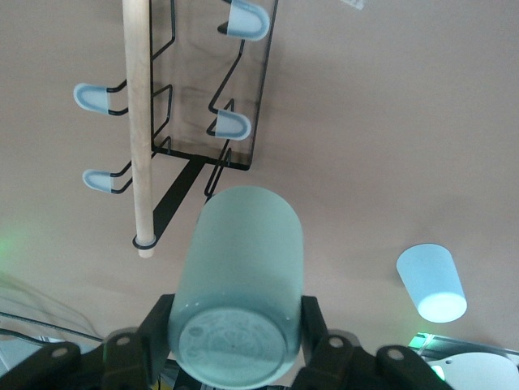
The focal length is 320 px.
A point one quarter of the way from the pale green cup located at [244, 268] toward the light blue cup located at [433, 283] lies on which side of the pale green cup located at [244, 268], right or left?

right

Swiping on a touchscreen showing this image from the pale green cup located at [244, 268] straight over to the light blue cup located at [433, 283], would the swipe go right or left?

right

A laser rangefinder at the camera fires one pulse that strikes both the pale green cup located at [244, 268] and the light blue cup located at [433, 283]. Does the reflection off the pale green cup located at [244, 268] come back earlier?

yes

